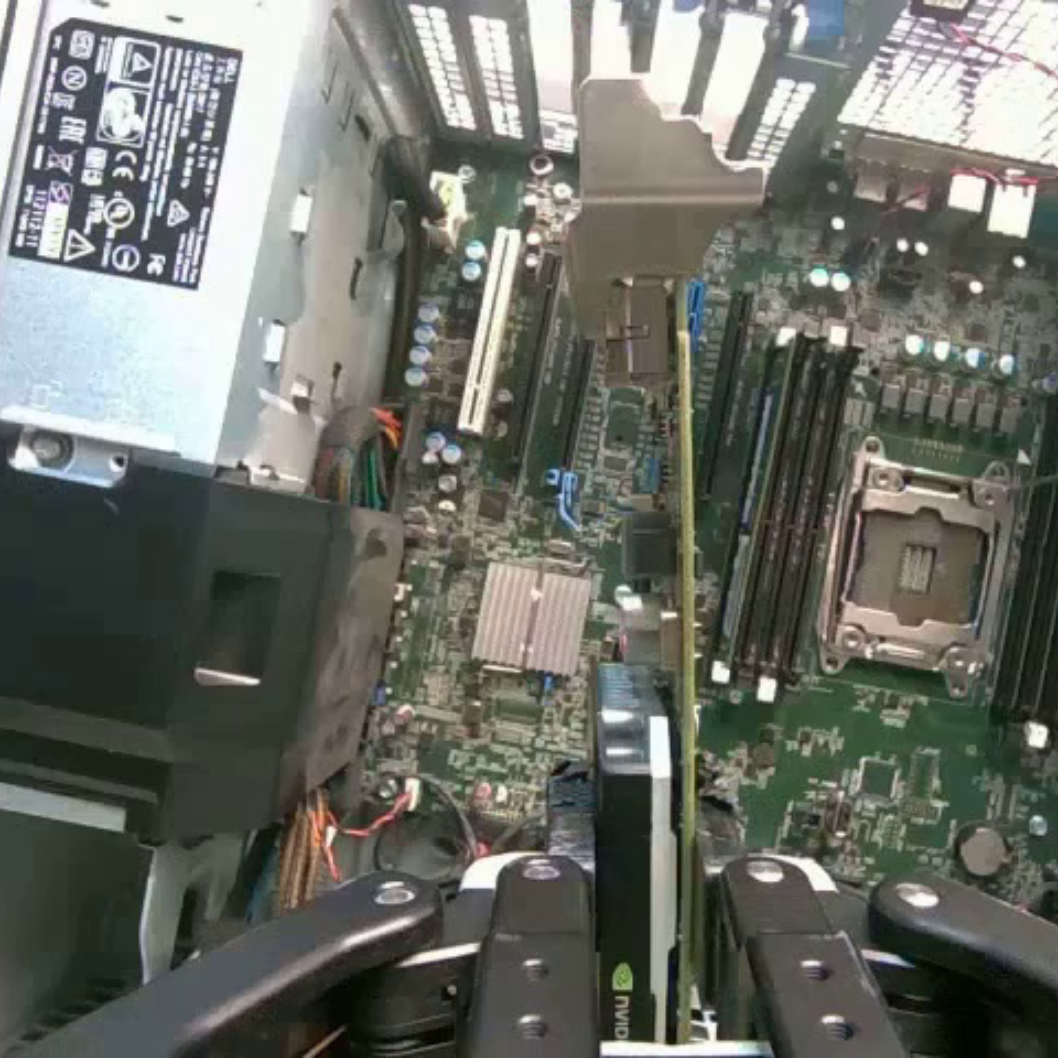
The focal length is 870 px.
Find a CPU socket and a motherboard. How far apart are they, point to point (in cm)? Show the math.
CPU socket: at (918, 552), depth ≈ 37.2 cm
Motherboard: at (909, 364), depth ≈ 37.1 cm
Difference in the image plane ≈ 8.0 cm
Depth difference = 37.2 - 37.1 = 0.1 cm
Total distance = sqrt(difference in the image plane^2 + depth difference^2) = sqrt(8.0^2 + 0.1^2) = 8.0 cm
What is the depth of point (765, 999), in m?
0.08
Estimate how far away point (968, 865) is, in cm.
37.2
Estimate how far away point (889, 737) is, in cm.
37.3
